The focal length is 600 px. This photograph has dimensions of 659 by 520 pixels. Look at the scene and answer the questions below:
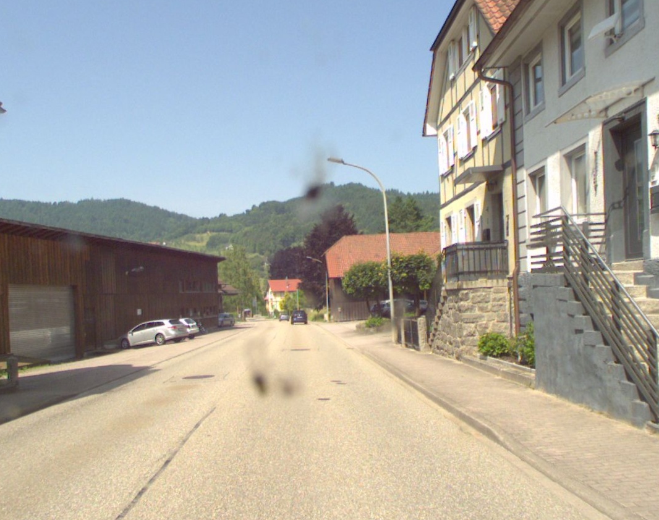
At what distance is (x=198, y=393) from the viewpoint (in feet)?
36.3

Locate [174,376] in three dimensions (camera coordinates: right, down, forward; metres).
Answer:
(-4.01, 2.95, 14.84)

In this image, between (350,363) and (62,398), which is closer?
(62,398)

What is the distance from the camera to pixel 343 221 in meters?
78.8

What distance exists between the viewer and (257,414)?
28.5ft

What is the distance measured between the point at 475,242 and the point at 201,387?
24.6ft

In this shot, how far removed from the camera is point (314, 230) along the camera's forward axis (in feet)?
250

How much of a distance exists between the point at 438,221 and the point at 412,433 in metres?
15.2

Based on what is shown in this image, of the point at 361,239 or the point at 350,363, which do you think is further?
the point at 361,239

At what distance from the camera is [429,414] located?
8706mm

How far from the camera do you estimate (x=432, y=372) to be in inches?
517

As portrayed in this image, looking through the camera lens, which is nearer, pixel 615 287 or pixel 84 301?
pixel 615 287

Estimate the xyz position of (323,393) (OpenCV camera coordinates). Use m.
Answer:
(-0.16, 2.45, 10.93)

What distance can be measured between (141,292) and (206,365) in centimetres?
2679

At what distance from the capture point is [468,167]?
49.8 ft

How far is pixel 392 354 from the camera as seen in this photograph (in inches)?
719

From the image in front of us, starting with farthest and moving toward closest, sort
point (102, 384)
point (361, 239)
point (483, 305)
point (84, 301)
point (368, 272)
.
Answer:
point (361, 239), point (84, 301), point (368, 272), point (483, 305), point (102, 384)

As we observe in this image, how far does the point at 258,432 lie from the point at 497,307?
360 inches

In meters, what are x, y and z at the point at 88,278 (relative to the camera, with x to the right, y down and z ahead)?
(-14.89, 1.16, 35.44)

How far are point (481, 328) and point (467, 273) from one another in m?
1.36

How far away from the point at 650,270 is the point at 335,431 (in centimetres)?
511

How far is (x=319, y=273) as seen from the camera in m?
76.1

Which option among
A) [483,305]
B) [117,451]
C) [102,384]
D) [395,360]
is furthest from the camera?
[395,360]
